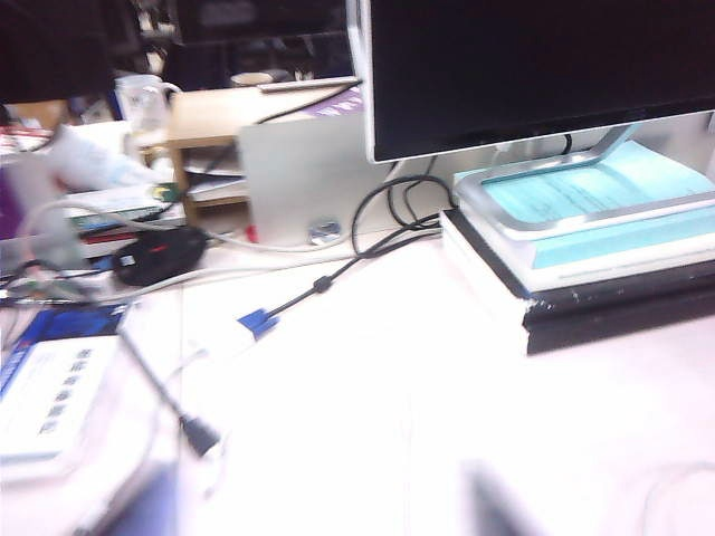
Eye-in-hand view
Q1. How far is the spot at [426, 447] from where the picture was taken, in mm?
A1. 411 mm

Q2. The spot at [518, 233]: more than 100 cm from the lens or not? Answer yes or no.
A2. No

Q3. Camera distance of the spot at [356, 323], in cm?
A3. 53.8 cm

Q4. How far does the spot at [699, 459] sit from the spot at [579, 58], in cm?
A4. 34.2 cm

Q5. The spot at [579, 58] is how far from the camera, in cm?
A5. 44.1 cm

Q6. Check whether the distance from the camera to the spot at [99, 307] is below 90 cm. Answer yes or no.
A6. Yes

